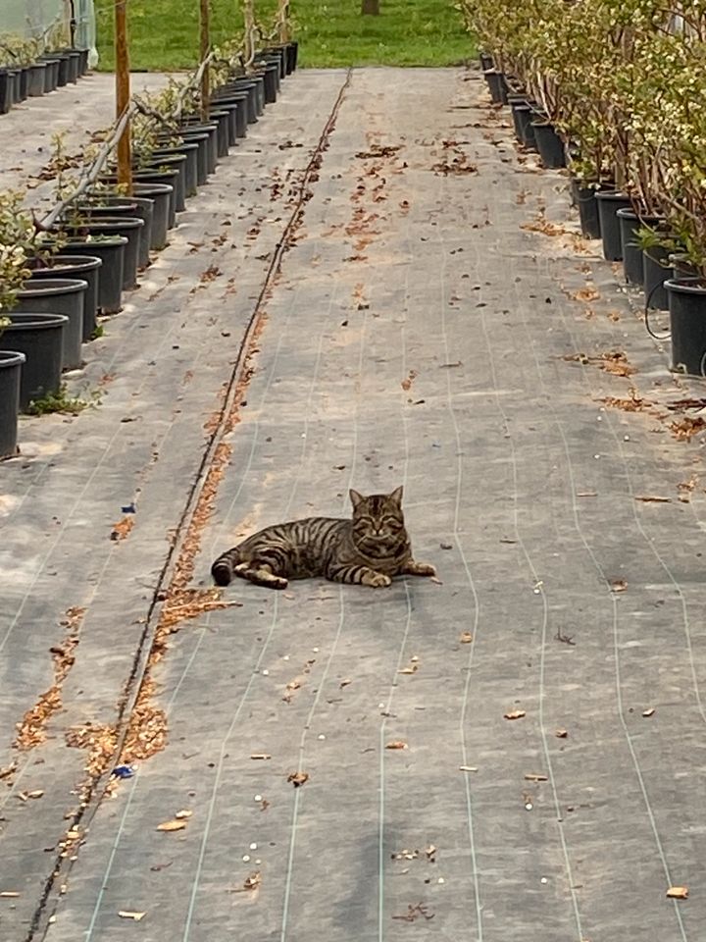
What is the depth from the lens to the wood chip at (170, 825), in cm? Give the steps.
Edges: (156, 830), (187, 821)
Actual size across the view ≈ 8.1 cm
Apparent size = √((187 − 156)² + (830 − 821)²) = 32 px
Focal length ≈ 1980 px
Depth = focal length × actual size / apparent size = 1980 × 8.1 / 32 = 501.2 cm
